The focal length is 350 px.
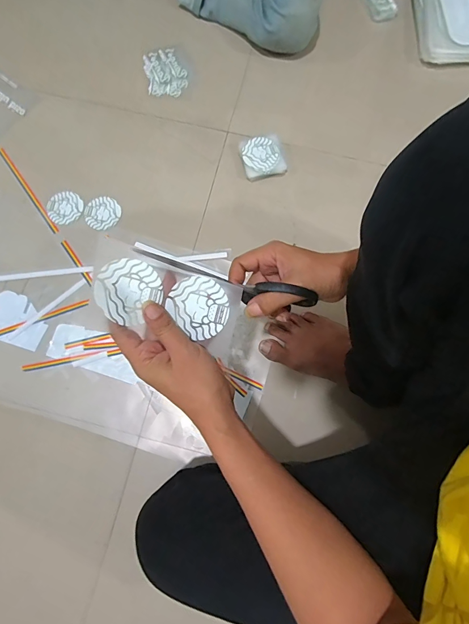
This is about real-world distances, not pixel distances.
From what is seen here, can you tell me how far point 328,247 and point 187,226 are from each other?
26.6cm

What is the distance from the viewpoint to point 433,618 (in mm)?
340

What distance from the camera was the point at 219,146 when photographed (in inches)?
27.47

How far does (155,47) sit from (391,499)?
0.90 meters

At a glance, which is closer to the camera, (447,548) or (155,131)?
(447,548)

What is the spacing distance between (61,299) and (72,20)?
62.6cm

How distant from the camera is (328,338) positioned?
22.71 inches

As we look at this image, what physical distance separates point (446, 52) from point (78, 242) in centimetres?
82.0

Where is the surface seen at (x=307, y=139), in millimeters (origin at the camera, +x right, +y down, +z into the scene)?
(142, -339, 703)

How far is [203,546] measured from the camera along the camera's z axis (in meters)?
0.44

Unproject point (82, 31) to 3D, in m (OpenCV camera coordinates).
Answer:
(-0.326, -0.603, 0.768)

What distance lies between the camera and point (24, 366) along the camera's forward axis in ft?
1.98

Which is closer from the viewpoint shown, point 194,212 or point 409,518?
point 409,518

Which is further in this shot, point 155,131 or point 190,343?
point 155,131

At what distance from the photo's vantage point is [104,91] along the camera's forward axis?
73.7 centimetres

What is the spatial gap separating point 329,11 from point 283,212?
1.546 ft

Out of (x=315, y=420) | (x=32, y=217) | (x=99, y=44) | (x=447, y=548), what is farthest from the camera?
(x=99, y=44)

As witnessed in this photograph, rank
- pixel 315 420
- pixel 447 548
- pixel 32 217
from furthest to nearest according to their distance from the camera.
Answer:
pixel 32 217 → pixel 315 420 → pixel 447 548

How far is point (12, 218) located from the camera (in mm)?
658

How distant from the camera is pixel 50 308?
62.8 centimetres

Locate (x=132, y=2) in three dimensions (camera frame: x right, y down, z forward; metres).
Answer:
(-0.221, -0.671, 0.776)

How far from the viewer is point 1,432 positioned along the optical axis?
62.7cm

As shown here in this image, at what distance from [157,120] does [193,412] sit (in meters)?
0.61
